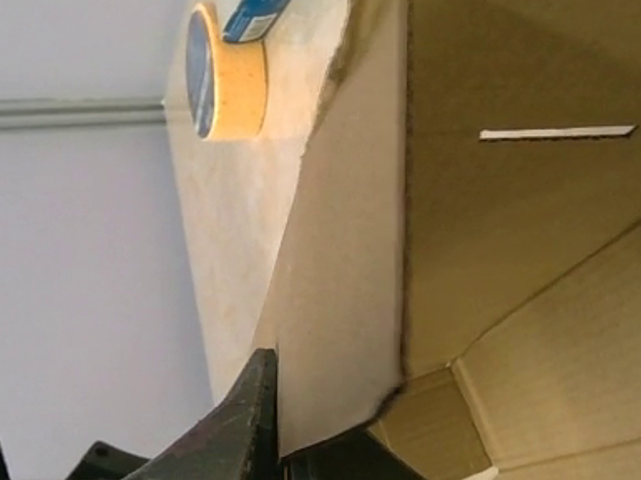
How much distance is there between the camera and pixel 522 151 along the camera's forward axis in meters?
0.135

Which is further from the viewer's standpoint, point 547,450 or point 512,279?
point 547,450

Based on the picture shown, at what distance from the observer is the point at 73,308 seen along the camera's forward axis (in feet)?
2.642

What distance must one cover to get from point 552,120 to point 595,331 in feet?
0.312

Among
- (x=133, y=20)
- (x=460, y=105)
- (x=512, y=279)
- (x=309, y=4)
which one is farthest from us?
(x=133, y=20)

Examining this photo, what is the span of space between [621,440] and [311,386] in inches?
5.65

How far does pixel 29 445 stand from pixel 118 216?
0.307 meters

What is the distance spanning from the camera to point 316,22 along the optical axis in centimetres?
38.7

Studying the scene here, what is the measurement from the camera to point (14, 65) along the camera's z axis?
75.7 cm

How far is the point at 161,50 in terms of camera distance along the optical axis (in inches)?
31.15

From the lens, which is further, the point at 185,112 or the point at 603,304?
the point at 185,112

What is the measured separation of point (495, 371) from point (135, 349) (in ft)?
2.139

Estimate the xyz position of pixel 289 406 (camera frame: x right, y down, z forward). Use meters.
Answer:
(-0.005, 0.026, 0.100)

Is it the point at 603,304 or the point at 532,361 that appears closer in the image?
the point at 603,304

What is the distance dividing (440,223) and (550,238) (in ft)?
0.127

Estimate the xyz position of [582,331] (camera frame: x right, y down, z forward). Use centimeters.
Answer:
(8.1, 2.8, 20.3)

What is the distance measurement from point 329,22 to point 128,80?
0.540 m

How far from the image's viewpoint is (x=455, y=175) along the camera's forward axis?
0.139 metres

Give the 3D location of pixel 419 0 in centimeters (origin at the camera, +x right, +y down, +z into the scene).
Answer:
(1.4, -3.4, 9.4)

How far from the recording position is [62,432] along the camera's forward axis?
0.758 metres

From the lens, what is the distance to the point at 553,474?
225 mm

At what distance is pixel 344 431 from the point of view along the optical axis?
0.250ft

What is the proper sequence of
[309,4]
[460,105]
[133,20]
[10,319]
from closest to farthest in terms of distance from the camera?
1. [460,105]
2. [309,4]
3. [133,20]
4. [10,319]
